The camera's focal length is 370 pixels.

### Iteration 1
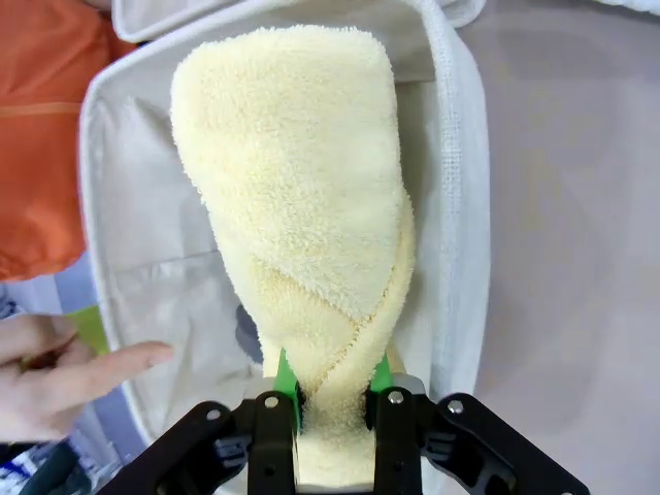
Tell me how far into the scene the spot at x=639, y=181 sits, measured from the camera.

179 mm.

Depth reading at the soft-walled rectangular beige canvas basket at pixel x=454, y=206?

113 mm.

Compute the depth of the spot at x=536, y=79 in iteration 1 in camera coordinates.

196 mm.


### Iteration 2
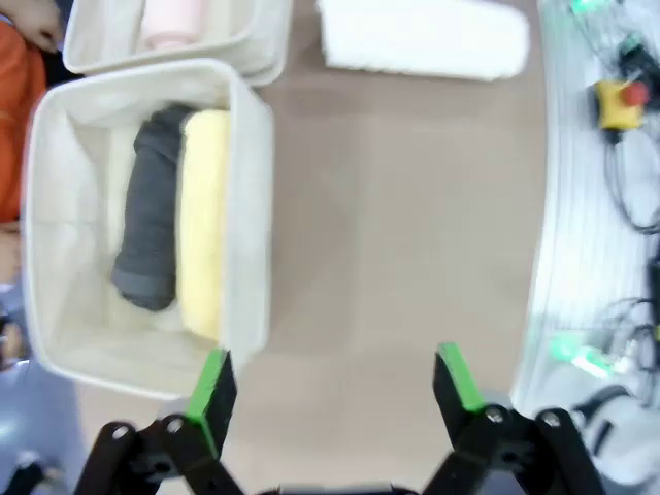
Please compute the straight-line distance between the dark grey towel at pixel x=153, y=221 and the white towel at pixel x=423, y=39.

317 mm.

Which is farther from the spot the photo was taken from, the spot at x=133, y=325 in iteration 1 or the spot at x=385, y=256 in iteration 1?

The spot at x=133, y=325 in iteration 1.


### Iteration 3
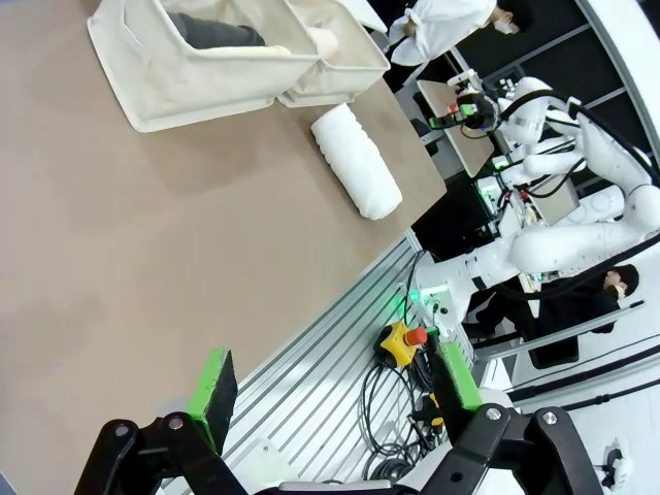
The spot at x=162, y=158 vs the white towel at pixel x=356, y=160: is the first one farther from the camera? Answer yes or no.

No.

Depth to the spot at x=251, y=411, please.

531 mm.

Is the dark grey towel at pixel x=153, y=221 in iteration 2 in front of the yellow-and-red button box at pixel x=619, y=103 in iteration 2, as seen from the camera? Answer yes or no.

Yes.


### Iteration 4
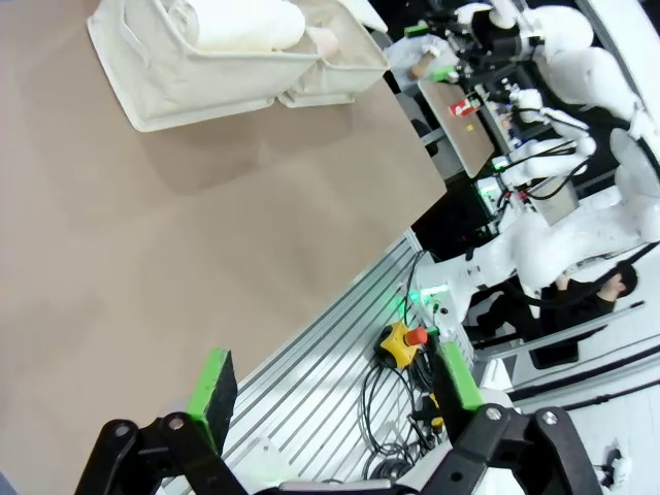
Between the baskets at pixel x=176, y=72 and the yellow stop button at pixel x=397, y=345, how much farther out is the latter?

450 mm.

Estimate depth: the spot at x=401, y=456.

740 mm.

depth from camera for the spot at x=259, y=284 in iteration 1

112 mm.

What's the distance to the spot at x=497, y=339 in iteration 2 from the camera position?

413 mm.

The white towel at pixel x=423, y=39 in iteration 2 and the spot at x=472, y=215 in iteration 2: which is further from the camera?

The spot at x=472, y=215 in iteration 2.

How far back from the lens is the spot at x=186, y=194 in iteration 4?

425 mm.

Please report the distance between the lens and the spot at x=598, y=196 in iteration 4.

3768 mm.

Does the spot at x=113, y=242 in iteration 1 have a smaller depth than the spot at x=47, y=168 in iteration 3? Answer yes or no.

Yes.

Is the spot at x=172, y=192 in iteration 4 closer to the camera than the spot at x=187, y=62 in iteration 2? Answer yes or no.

No.

